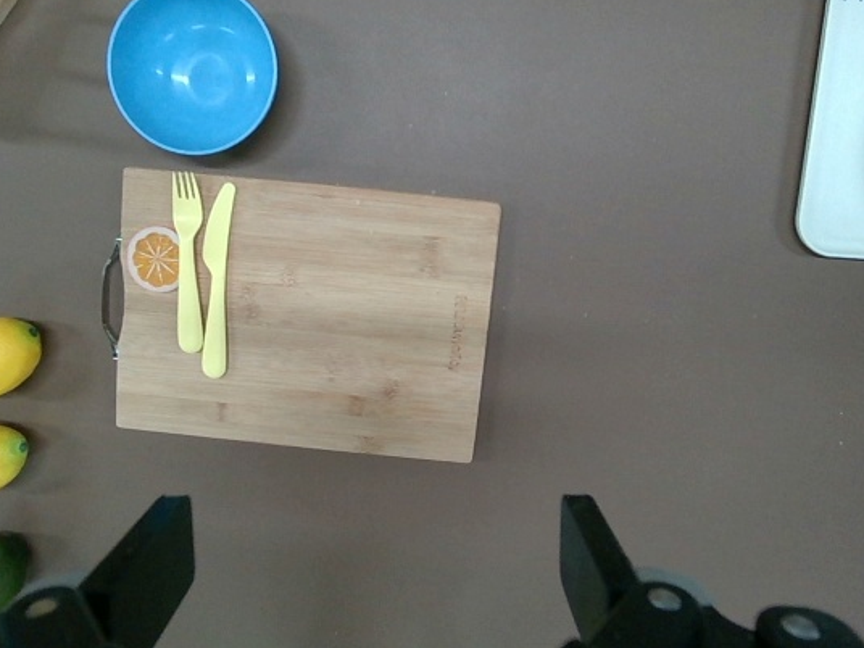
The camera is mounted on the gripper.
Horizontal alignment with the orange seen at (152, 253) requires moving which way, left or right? left
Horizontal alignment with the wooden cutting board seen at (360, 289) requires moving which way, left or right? left
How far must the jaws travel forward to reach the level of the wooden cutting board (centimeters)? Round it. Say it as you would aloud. thirty-nine centimetres
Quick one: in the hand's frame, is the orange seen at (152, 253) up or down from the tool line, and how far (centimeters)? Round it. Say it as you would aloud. up by four centimetres
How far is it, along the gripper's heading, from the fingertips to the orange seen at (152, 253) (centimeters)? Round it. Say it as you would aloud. thirty-nine centimetres
